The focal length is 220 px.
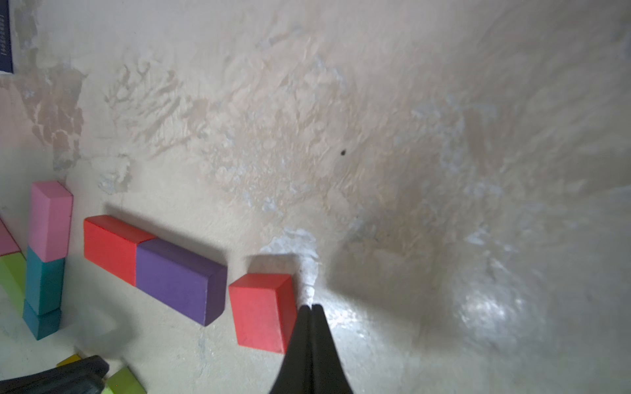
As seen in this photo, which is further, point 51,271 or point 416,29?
point 51,271

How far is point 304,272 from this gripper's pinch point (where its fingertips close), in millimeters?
24

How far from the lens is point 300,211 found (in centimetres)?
11.1

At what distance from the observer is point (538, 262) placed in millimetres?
78

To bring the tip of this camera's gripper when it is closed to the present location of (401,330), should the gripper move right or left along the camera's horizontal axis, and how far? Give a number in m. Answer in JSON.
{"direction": "right", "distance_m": 0.039}

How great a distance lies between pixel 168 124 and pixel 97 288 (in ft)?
0.531

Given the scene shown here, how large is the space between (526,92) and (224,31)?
135 millimetres

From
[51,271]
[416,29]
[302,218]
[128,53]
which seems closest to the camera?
[416,29]

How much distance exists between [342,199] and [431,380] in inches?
3.25

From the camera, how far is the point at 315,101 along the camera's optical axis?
0.336 ft

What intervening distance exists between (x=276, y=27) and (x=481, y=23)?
0.084 m

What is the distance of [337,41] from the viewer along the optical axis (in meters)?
0.096

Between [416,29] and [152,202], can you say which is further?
[152,202]

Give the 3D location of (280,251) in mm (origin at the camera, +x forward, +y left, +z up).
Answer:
(118, 17, -28)

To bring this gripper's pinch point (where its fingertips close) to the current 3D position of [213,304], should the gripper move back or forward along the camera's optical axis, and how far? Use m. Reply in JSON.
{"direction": "forward", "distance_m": 0.033}

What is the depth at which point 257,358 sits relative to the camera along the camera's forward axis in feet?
0.440

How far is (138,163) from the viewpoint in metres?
0.155

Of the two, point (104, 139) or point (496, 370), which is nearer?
point (496, 370)

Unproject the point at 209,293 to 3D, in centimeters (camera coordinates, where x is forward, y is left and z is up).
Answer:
(12.4, 5.8, -5.1)

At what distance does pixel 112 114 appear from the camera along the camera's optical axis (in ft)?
0.525

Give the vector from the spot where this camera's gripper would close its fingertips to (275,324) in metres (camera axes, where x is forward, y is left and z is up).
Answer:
(0.010, 0.018, -0.007)

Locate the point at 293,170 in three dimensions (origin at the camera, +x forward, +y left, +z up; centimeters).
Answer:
(11.0, 0.9, 1.1)

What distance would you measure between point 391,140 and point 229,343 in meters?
0.147

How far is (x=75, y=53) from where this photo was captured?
0.169 m

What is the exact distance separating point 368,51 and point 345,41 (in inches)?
0.45

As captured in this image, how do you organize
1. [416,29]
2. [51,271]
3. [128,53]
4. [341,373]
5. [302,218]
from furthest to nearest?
[51,271]
[128,53]
[302,218]
[416,29]
[341,373]

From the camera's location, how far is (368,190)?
9.8 centimetres
